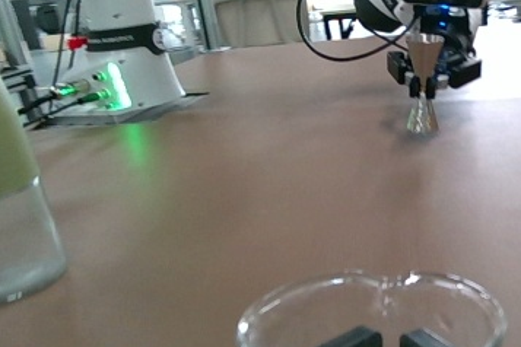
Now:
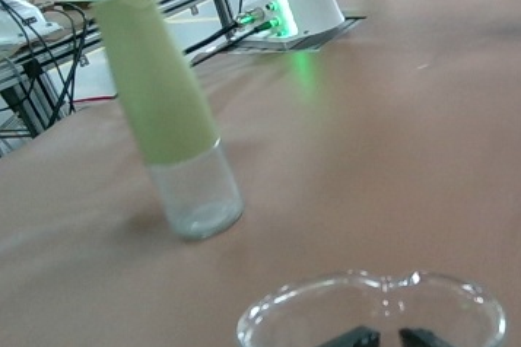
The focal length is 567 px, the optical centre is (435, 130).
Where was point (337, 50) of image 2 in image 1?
[178, 120]
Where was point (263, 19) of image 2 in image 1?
[88, 91]
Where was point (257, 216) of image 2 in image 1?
[85, 271]
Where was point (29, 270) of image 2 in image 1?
out of view
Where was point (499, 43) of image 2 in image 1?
[353, 104]
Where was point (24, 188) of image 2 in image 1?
out of view
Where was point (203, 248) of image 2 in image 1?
[8, 312]
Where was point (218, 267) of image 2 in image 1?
[31, 328]
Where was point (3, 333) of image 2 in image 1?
out of view
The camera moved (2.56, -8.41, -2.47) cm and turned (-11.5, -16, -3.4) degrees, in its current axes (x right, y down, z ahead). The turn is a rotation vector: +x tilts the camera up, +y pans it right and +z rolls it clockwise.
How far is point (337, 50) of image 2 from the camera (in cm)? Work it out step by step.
Match in image 1: (178, 120)
Lens distortion: small
Corrected for the turn = (178, 120) rotated by (11.5, 16, 3.4) degrees = (352, -1)
Parallax in y = -1 − 50 = -51 px
Pixels from centre = -1 − 130 = -131 px
Depth = (focal length × move down − pixels from centre × move ahead) / parallax = (567 × (-8.41) − (-131) × (-2.47)) / (-51) = (-4768.47 − 323.57) / (-51) = -5092.04 / (-51) = 99.8 cm
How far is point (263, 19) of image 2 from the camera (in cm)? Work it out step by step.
Match in image 1: (88, 91)
Lens distortion: small
Corrected for the turn = (88, 91) rotated by (11.5, 16, 3.4) degrees = (276, -30)
Parallax in y = -30 − 19 = -49 px
Pixels from centre = -30 − 130 = -160 px
Depth = (focal length × move down − pixels from centre × move ahead) / parallax = (567 × (-8.41) − (-160) × (-2.47)) / (-49) = (-4768.47 − 395.2) / (-49) = -5163.67 / (-49) = 105.4 cm
